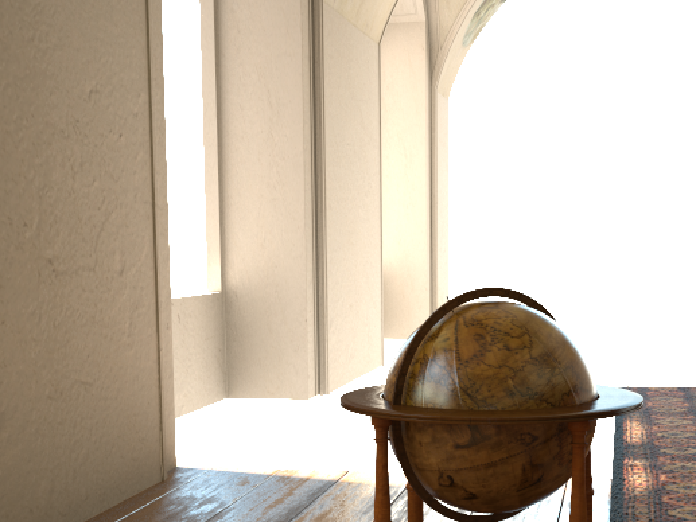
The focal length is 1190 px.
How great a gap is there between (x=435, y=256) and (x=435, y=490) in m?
15.8

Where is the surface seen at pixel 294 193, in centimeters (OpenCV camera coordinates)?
(-56, -69, 1250)

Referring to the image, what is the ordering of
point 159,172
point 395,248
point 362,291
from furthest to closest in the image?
point 395,248 → point 362,291 → point 159,172

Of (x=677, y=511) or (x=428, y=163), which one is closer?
(x=677, y=511)

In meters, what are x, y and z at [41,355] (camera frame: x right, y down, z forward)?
(-1.69, 0.52, 6.58)

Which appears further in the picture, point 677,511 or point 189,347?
point 189,347

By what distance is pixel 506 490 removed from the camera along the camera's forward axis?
4.72 m

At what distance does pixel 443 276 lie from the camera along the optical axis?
842 inches

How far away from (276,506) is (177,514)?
2.05ft

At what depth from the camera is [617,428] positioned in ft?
33.2

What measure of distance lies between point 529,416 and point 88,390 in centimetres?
352

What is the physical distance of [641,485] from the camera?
7752 millimetres

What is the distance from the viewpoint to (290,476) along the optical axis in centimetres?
831

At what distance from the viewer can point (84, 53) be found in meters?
7.24

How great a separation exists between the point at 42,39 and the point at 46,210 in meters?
0.93

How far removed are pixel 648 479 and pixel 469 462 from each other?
3.65m

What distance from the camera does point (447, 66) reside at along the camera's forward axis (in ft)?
68.5

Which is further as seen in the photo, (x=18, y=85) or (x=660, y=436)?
(x=660, y=436)

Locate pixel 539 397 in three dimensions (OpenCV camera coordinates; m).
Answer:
(0.75, 0.53, 4.64)

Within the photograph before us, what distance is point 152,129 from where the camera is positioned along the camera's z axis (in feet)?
27.0

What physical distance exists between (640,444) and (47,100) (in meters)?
5.25

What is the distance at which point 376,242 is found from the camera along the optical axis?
15.6 m

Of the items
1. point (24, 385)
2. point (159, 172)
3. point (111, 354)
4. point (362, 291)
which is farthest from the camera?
point (362, 291)
